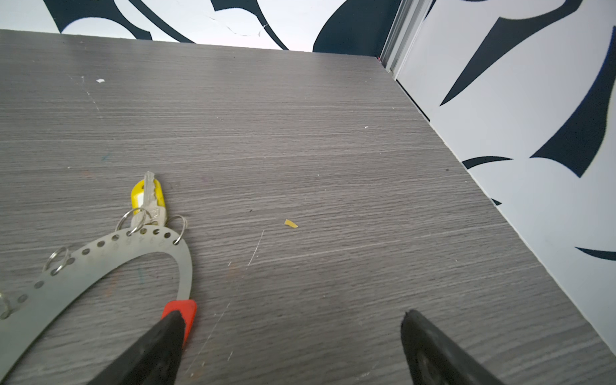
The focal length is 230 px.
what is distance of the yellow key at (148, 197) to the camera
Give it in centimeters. 16.3
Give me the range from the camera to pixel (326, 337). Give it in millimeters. 139
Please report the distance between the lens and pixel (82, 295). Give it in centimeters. 12.5
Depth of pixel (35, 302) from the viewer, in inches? 4.6
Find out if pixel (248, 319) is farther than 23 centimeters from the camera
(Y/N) N
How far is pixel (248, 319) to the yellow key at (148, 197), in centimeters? 11.2
